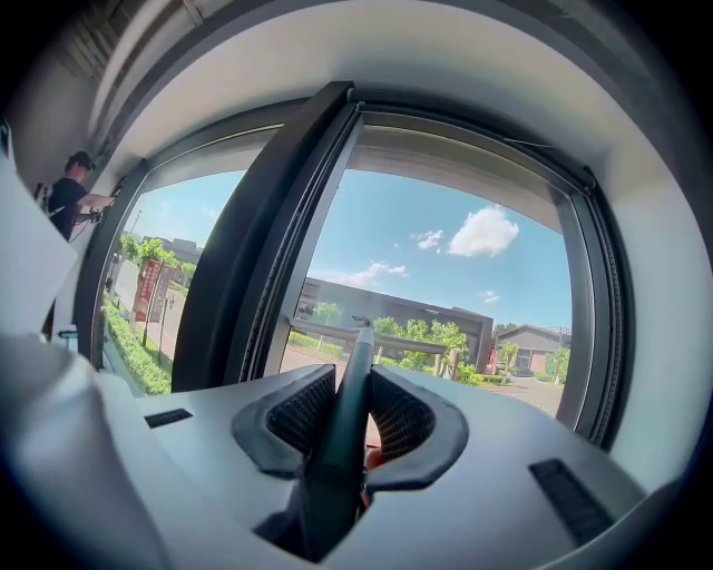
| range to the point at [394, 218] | 0.351m |
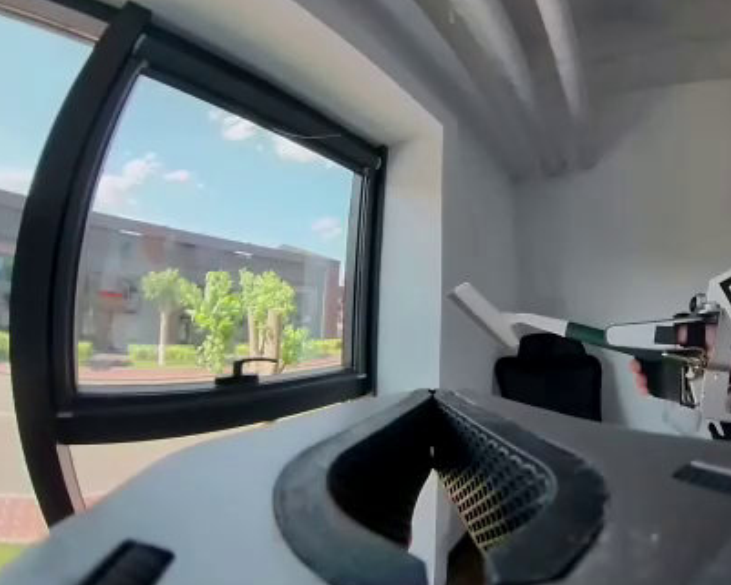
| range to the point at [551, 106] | 0.906m |
